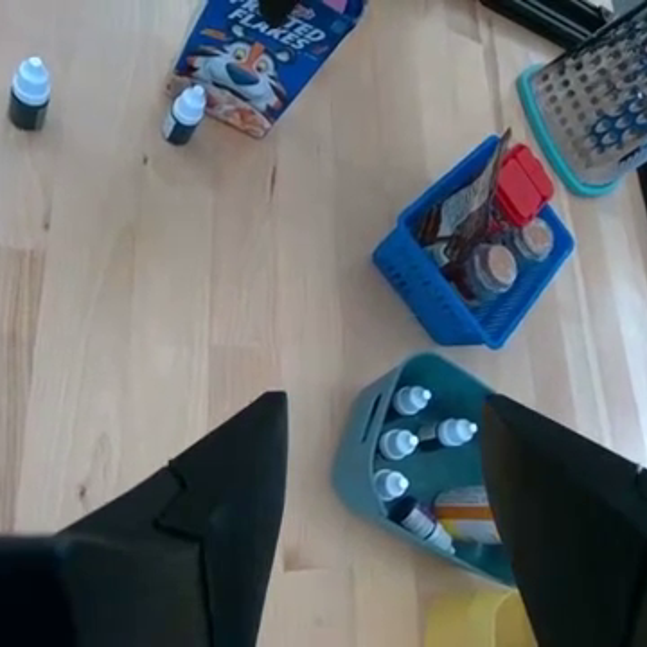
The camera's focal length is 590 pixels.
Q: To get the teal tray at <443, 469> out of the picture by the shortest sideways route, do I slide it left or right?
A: right
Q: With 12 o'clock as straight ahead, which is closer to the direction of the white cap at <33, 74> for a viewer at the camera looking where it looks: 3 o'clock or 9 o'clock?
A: 9 o'clock
